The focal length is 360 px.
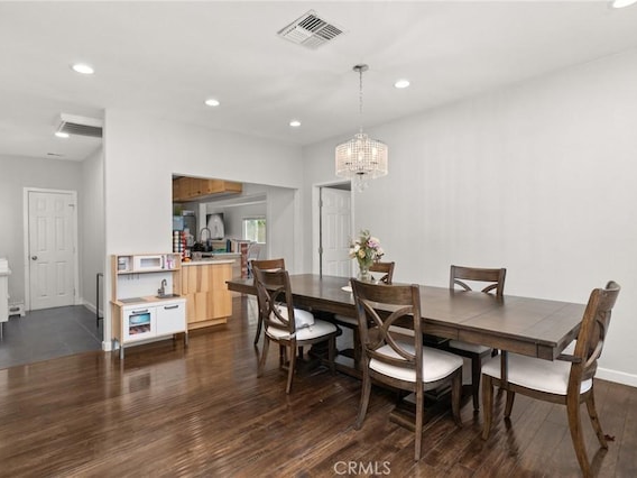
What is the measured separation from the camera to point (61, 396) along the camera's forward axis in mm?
2786

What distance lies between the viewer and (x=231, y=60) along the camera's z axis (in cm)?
296

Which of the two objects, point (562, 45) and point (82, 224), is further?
point (82, 224)

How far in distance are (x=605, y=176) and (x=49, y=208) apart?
7797mm

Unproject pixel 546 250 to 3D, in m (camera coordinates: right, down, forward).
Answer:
(2.14, 0.11, 3.33)

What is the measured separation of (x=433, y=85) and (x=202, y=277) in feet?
11.8

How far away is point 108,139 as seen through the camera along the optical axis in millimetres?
3994

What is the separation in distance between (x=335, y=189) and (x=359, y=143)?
294 cm

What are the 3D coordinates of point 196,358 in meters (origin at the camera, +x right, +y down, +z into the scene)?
(-1.25, 1.22, 3.65)

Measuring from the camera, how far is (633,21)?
8.22 feet

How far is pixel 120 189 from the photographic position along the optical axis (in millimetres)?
4070

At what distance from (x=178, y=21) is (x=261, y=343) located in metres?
3.20

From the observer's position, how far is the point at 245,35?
2592 millimetres

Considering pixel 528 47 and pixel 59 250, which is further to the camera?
pixel 59 250

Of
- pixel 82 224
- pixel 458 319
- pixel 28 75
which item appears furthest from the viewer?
pixel 82 224

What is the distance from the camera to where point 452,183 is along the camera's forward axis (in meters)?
4.04

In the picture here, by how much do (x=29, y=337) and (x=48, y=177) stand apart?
122 inches

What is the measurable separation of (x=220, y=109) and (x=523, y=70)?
3.13 metres

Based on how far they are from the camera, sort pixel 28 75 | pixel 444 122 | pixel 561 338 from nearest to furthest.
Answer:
pixel 561 338 → pixel 28 75 → pixel 444 122

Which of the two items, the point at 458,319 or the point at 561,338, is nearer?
the point at 561,338

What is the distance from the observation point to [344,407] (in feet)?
8.39

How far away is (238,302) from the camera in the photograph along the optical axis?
6583 millimetres

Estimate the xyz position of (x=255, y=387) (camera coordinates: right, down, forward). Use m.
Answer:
(-0.52, 1.22, 2.91)
